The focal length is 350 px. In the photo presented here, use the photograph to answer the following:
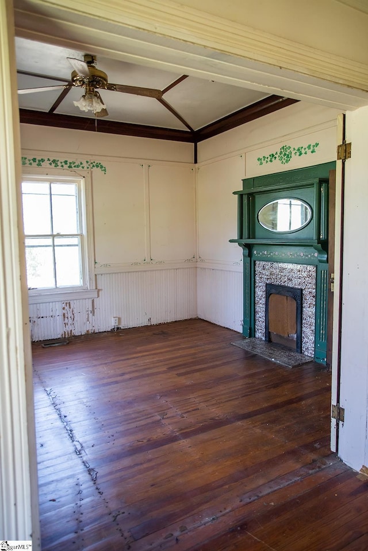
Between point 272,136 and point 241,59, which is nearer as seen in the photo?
point 241,59

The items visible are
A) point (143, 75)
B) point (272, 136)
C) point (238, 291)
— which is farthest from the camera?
point (238, 291)

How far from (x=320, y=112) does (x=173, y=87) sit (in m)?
1.61

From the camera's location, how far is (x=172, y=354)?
14.1 feet

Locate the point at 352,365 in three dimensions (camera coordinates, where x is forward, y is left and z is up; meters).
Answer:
(2.12, -1.02, -0.55)

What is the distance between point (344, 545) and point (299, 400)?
1.48 meters

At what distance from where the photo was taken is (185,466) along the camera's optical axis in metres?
2.23

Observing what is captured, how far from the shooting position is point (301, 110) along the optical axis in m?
3.99

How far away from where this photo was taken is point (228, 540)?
1.68 metres

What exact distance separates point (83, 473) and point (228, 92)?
3990 millimetres

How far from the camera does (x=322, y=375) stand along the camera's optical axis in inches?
141

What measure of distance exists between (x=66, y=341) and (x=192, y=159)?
3.52 meters

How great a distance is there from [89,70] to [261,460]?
311 centimetres

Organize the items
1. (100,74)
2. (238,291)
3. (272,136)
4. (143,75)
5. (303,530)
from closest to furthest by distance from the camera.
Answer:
(303,530)
(100,74)
(143,75)
(272,136)
(238,291)

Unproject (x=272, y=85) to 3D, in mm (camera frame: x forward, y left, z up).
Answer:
(1667, -420, 905)

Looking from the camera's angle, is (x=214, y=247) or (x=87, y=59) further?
(x=214, y=247)

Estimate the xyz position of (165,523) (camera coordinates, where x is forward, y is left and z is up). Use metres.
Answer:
(1.79, 0.10, -1.27)

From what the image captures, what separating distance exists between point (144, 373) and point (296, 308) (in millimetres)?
1959

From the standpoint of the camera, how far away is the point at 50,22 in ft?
3.64

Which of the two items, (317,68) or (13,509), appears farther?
(317,68)

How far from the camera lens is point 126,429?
2680 millimetres

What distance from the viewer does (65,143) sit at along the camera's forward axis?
491cm

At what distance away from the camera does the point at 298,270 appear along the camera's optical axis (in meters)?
4.17
